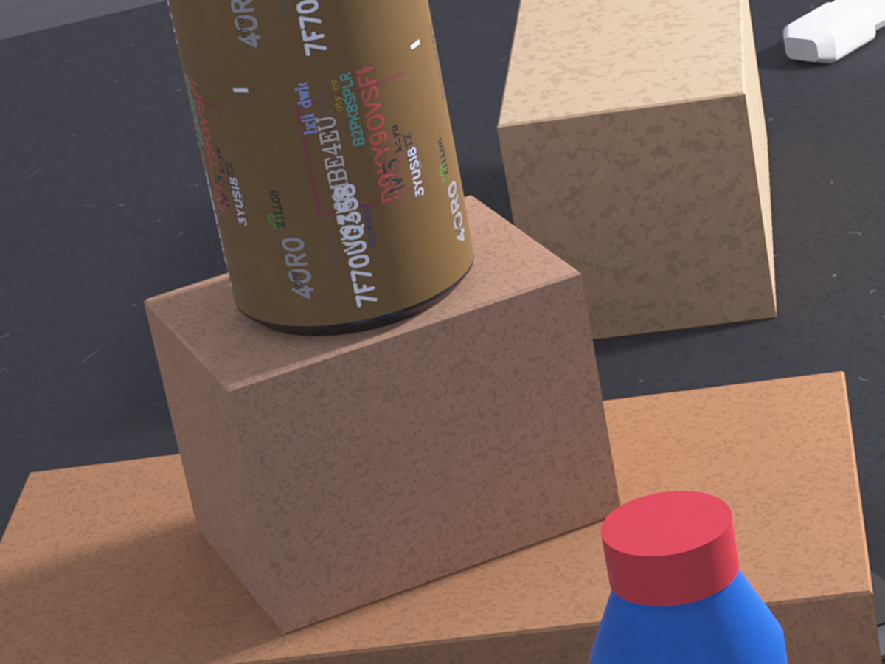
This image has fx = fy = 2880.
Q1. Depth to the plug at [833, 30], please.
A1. 121.4 centimeters

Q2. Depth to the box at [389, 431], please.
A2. 75.9 centimeters

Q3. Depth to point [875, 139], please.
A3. 113.5 centimeters

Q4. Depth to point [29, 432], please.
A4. 102.2 centimeters

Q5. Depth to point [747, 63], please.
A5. 102.5 centimeters

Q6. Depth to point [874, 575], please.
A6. 80.7 centimeters

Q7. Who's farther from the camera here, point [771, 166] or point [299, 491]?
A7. Point [771, 166]

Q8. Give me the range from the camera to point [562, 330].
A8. 76.9 centimeters

